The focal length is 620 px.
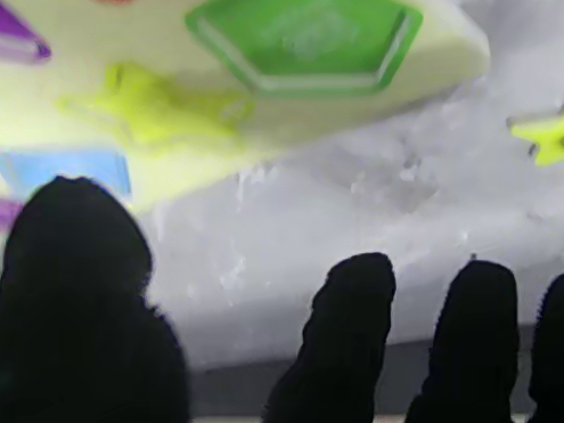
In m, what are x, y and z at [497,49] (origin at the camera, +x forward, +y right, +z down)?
(0.144, 0.052, -0.039)

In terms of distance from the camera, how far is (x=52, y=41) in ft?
0.480

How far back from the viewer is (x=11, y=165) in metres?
0.201

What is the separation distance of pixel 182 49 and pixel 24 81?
4.3 centimetres

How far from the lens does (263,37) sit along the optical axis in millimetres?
142

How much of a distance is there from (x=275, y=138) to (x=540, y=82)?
2.92 inches

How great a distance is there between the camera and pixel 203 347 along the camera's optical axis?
1.544ft

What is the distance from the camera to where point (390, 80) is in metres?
0.153

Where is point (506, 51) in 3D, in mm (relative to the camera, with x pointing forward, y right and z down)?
(145, 54, -38)

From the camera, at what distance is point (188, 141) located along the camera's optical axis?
0.185m

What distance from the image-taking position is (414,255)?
0.884 feet

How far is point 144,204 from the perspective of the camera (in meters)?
0.225

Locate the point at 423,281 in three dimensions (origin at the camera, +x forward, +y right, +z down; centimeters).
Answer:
(30.4, 7.1, 3.4)

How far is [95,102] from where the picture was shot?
16.8 centimetres

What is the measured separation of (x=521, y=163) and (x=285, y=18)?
100 millimetres
